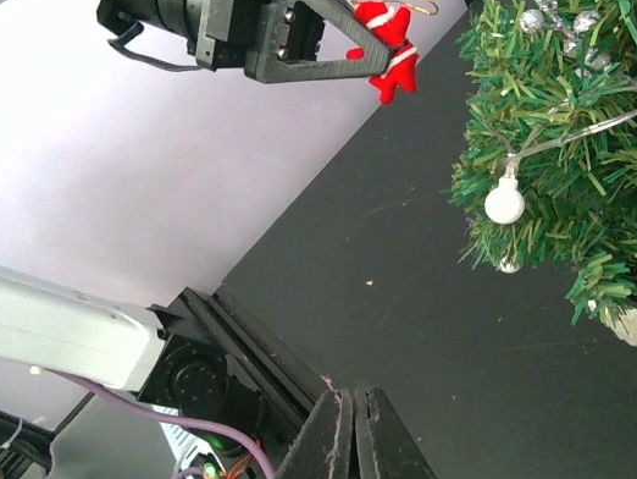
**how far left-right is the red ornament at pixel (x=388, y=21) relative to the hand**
right 0.8 inches

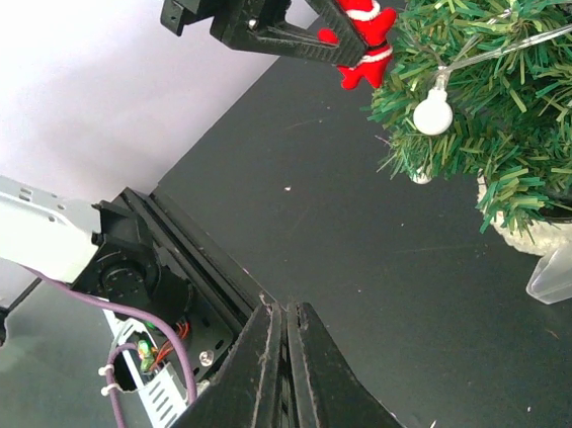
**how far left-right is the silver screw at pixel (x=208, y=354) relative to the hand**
left 2.8 inches

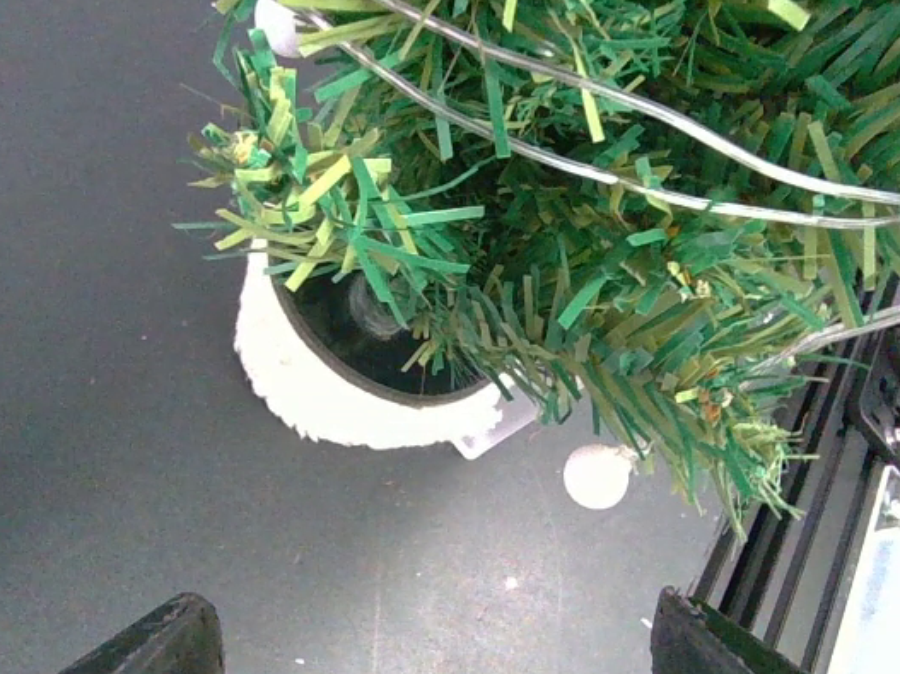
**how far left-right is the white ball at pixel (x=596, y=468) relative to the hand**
right 3.0 inches

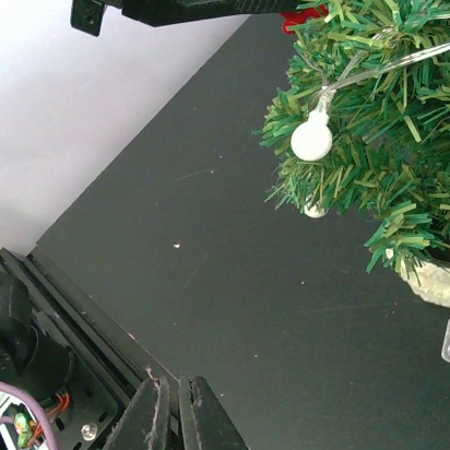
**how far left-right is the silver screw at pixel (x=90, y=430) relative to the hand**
left 2.8 inches

